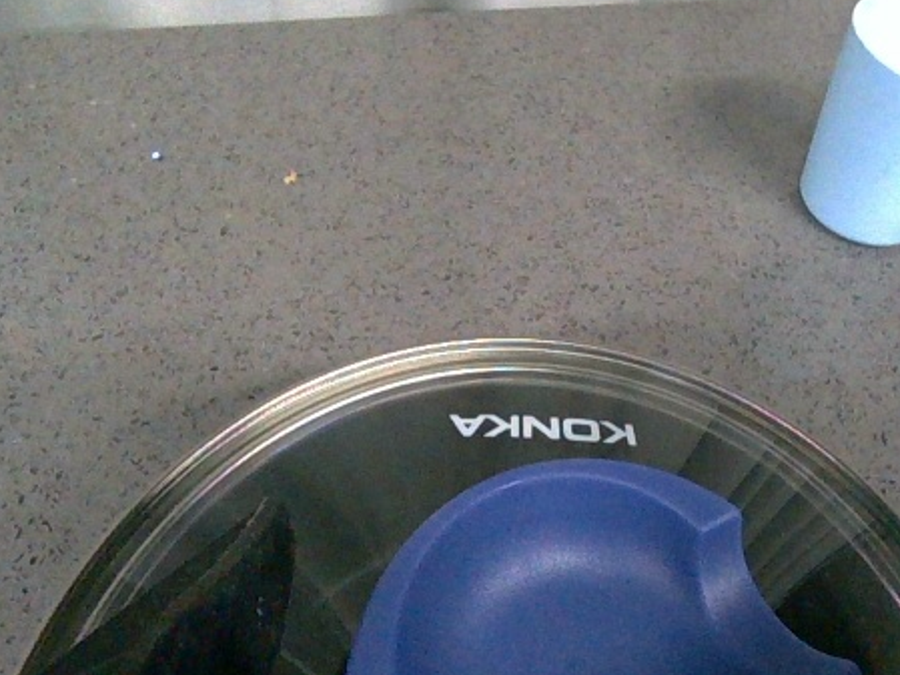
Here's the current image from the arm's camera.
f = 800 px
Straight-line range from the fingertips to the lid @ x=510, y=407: 6 cm.
